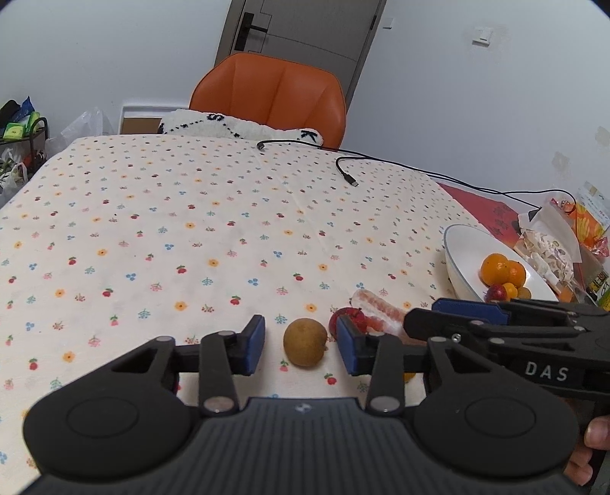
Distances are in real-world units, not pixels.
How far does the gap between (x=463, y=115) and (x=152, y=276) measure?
1229 mm

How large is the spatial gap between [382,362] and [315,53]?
177.5 cm

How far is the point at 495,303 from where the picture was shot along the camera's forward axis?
0.163 meters

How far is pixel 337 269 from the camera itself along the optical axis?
0.785 feet

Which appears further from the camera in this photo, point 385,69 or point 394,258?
point 385,69

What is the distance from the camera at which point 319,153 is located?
1.607 feet

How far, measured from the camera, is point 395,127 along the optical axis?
51.42 inches

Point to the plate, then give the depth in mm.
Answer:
(463,259), 300 mm

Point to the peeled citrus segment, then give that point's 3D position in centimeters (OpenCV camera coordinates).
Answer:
[378,308], at (5.3, 3.9, 19.4)

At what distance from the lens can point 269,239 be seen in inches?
9.71

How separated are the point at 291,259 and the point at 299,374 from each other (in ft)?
0.343

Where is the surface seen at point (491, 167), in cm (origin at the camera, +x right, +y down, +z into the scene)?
(70.5, -32.7, 85.7)

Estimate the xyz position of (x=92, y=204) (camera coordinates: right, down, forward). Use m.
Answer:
(-0.201, -0.048, 0.212)

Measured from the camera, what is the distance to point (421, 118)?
1148mm

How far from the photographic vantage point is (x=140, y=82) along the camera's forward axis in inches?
45.02

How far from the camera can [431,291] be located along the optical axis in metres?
0.256

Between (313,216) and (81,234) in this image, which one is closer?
(81,234)

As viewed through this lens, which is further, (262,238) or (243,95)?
(243,95)

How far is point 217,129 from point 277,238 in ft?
1.930

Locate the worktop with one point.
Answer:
(191, 236)
